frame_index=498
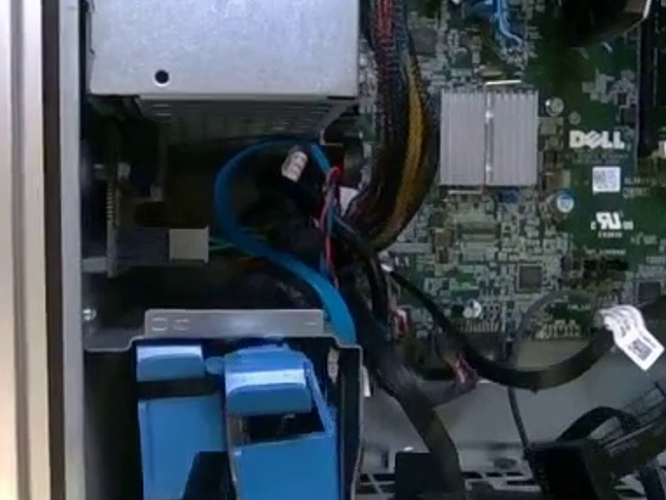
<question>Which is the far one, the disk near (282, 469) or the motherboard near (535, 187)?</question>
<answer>the motherboard</answer>
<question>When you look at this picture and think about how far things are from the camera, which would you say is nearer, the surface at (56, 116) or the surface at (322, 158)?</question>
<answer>the surface at (56, 116)</answer>
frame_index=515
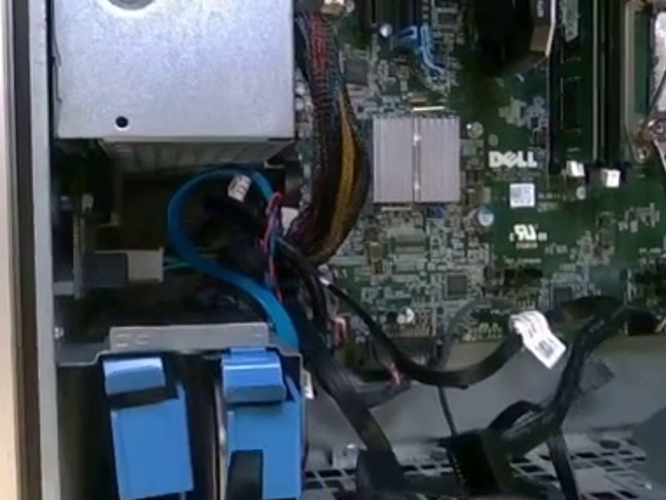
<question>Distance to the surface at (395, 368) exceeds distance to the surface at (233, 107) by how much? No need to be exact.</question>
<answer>160 millimetres</answer>
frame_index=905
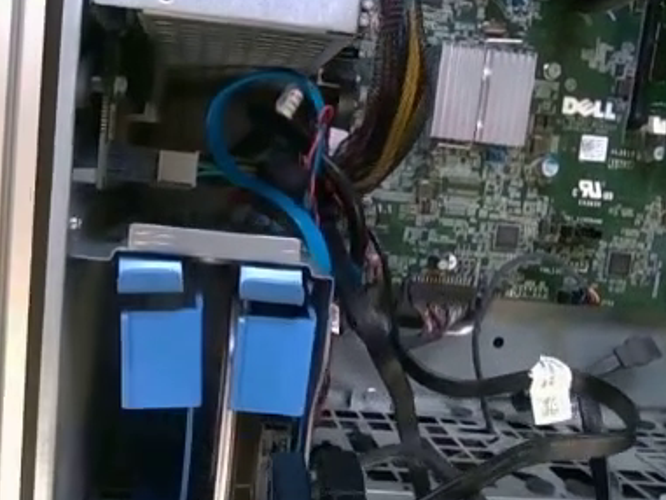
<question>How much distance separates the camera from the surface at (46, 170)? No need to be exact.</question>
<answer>154 millimetres</answer>
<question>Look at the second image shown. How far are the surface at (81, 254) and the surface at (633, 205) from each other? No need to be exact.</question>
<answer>295 millimetres</answer>
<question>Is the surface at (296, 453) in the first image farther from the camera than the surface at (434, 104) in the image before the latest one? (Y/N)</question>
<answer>N</answer>
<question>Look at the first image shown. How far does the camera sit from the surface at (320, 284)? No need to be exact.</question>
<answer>222 millimetres</answer>
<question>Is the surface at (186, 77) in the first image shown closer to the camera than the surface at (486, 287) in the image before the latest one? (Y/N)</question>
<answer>Y</answer>
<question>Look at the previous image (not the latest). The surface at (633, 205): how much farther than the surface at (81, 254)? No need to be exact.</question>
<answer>183 millimetres</answer>
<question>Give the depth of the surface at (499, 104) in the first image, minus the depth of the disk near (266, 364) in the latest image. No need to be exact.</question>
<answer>131 millimetres</answer>
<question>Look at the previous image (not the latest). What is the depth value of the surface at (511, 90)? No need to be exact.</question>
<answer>359 millimetres</answer>
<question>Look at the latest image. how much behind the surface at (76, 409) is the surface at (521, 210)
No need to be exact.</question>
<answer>123 millimetres</answer>
